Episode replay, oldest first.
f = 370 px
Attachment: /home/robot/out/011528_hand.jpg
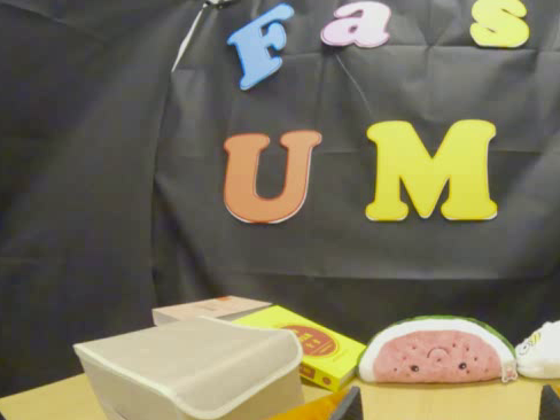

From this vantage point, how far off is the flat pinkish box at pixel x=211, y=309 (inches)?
34.1 inches
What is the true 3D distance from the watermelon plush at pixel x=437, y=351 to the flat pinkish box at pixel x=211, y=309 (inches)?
21.1 inches
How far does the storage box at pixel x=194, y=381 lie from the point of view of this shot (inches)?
12.9 inches
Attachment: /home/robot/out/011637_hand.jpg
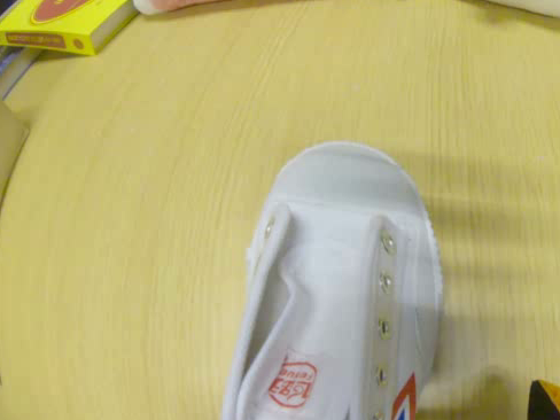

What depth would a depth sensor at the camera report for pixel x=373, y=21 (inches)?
11.3 inches
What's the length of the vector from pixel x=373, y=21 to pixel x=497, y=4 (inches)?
5.5 inches
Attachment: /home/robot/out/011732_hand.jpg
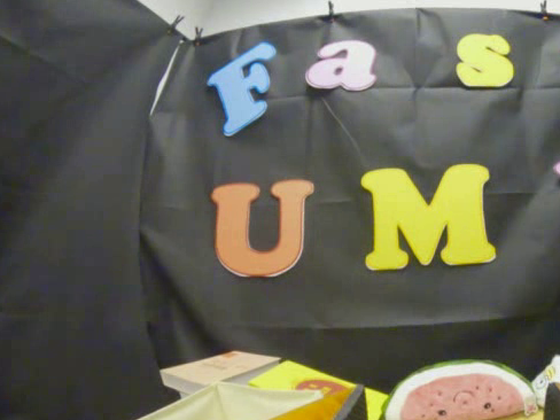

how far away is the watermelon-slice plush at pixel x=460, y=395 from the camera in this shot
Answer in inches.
20.8 inches
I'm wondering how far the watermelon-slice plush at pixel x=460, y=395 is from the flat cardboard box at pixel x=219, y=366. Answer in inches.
21.1 inches
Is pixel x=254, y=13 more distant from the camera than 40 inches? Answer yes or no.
yes
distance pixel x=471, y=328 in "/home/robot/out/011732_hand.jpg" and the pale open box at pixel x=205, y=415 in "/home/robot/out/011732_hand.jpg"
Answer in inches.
28.2 inches
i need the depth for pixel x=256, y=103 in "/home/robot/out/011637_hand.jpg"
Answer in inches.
10.1 inches
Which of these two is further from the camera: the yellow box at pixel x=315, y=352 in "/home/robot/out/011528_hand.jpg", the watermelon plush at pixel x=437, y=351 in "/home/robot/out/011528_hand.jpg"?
the yellow box
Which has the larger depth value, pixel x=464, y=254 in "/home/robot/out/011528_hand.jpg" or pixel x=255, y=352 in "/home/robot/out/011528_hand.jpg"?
pixel x=464, y=254 in "/home/robot/out/011528_hand.jpg"
